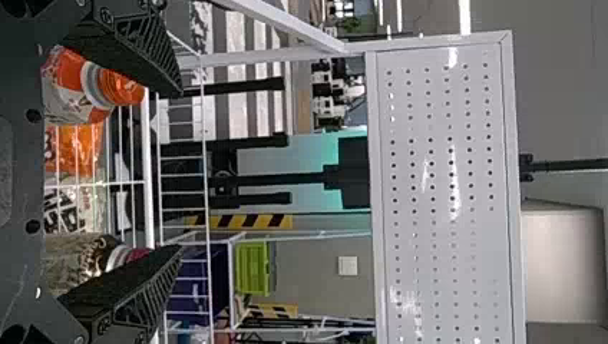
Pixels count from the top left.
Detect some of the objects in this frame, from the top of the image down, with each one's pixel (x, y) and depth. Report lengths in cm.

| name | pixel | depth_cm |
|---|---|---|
| orange plastic bottle | [76, 89] | 24.7 |
| white perforated metal shelf | [443, 151] | 41.4 |
| orange snack bag | [75, 151] | 46.5 |
| green plastic crate | [253, 260] | 183.7 |

